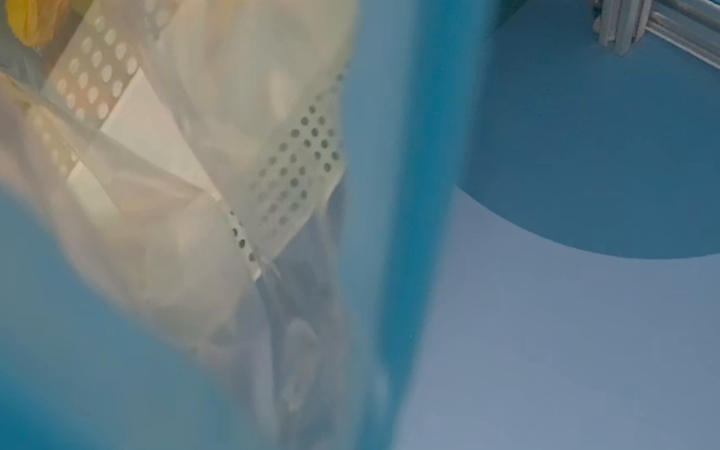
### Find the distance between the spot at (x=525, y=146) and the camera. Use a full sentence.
Relative to the camera, the spot at (x=525, y=146) sits at a depth of 66.0 cm.

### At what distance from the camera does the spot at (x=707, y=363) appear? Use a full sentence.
The image puts the spot at (x=707, y=363) at a depth of 59.7 cm.

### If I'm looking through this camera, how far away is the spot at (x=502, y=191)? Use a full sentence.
The spot at (x=502, y=191) appears at a camera distance of 65.7 cm.

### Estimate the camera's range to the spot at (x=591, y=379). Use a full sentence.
Seen from the camera, the spot at (x=591, y=379) lies at a depth of 61.4 cm.

